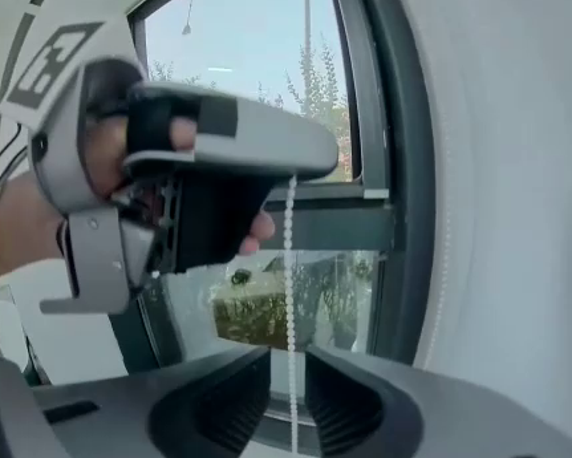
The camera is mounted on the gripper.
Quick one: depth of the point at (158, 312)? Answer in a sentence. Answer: I'd estimate 61.5 centimetres.
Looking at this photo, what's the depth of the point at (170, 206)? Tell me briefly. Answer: Roughly 13.1 centimetres from the viewpoint.
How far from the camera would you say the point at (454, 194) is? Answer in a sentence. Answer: The point at (454, 194) sits about 15.9 centimetres away.
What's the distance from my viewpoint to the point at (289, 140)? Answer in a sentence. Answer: That's 10.6 centimetres.
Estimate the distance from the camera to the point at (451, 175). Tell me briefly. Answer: Roughly 16.2 centimetres from the viewpoint.
